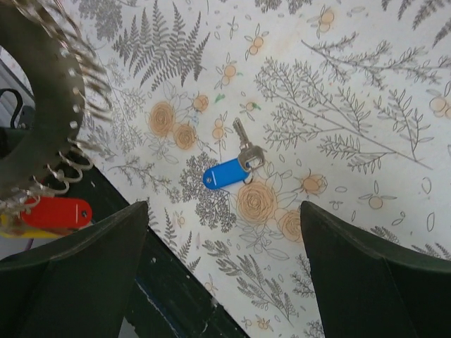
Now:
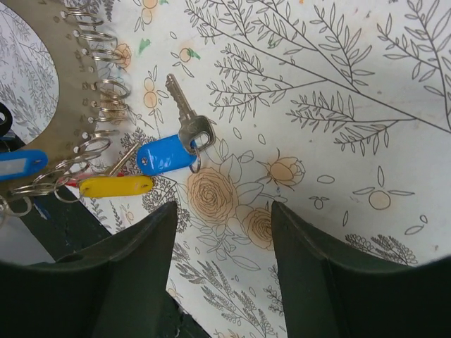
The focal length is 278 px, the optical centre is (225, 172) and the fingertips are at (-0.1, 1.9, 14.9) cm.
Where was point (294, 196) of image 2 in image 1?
[319, 201]
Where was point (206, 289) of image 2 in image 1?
[241, 279]
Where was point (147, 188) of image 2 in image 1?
[202, 197]
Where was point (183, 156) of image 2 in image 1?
[239, 173]
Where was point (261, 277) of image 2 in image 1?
[289, 264]
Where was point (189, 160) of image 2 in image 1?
[243, 175]
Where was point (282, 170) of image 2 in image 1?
[312, 183]
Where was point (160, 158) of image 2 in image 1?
[221, 176]
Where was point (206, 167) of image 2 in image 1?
[255, 181]
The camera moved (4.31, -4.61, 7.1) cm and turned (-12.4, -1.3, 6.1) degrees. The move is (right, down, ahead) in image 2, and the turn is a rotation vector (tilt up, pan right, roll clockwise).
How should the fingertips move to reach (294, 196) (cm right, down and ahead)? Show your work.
Match in image 1: (319, 201)
Lens distortion: small
Without the rotation = (319, 201) rotated by (12.4, 1.3, -6.1) degrees = (326, 130)
Disparity in y = 130 - 196 = -66 px
Pixels from centre = 130 - 172 = -42 px
Depth = (focal length · move down - pixels from centre · move ahead) / disparity = (278 · (-4.61) - (-42) · 7.1) / (-66) = (-1281.58 - (-298.2)) / (-66) = -983.38 / (-66) = 14.9 cm
Right of the camera = (x - centre x) · depth / focal length = (294 - 225) · 14.9 / 278 = 3.7 cm
Down from the camera = (y - centre y) · depth / focal length = (196 - 172) · 14.9 / 278 = 1.3 cm
Offset = (right, down, depth) - fingertips = (3.7, 1.3, 14.9) - (-0.1, 1.9, 14.9) = (3.8, -0.6, 0.0) cm
Is that point where the fingertips would close? maybe
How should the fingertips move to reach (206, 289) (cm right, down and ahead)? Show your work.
Match in image 1: (241, 279)
Lens distortion: small
Without the rotation = (241, 279) rotated by (12.4, 1.3, -6.1) degrees = (254, 212)
Disparity in y = 212 - 289 = -77 px
Pixels from centre = 212 - 172 = 40 px
Depth = (focal length · move down - pixels from centre · move ahead) / disparity = (278 · (-4.61) - 40 · 7.1) / (-77) = (-1281.58 - 284) / (-77) = -1565.58 / (-77) = 20.3 cm
Right of the camera = (x - centre x) · depth / focal length = (206 - 225) · 20.3 / 278 = -1.4 cm
Down from the camera = (y - centre y) · depth / focal length = (289 - 172) · 20.3 / 278 = 8.5 cm
Offset = (right, down, depth) - fingertips = (-1.4, 8.5, 20.3) - (-0.1, 1.9, 14.9) = (-1.3, 6.6, 5.4) cm
Is that point where the fingertips would close? no
